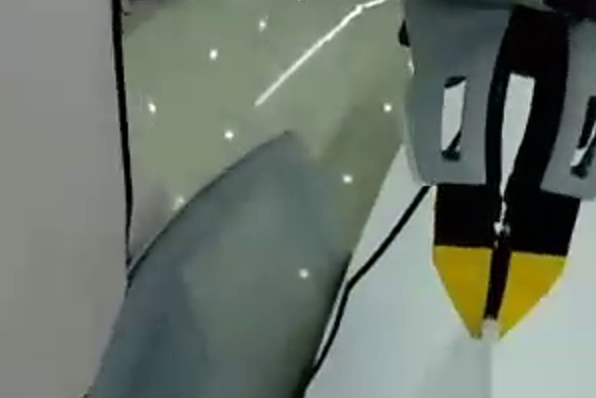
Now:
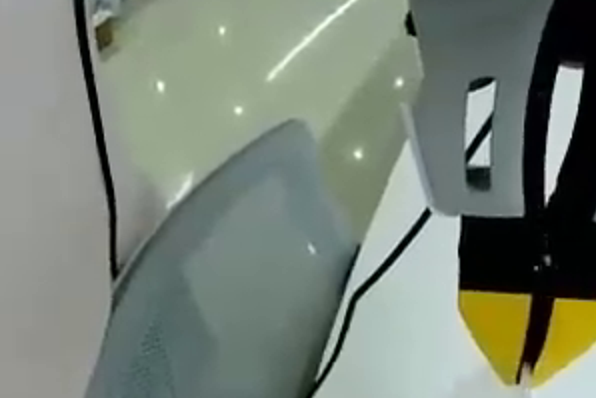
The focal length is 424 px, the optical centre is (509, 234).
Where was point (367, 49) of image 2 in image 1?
[356, 72]
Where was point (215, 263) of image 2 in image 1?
[217, 262]
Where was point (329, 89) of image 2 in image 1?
[319, 113]
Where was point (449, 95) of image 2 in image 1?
[430, 89]
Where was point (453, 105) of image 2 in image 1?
[433, 96]
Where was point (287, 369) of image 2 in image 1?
[280, 370]
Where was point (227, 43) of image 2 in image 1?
[218, 65]
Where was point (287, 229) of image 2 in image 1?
[283, 234]
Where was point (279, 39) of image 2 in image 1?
[270, 63]
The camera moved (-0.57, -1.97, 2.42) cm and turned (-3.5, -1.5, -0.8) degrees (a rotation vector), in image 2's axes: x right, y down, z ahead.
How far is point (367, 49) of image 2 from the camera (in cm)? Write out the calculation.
In image 1: (356, 72)
Lens distortion: too large to triangulate
Depth ~ 219.6 cm
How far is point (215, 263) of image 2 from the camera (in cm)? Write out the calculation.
In image 1: (217, 262)
Lens distortion: too large to triangulate
Depth ~ 25.9 cm
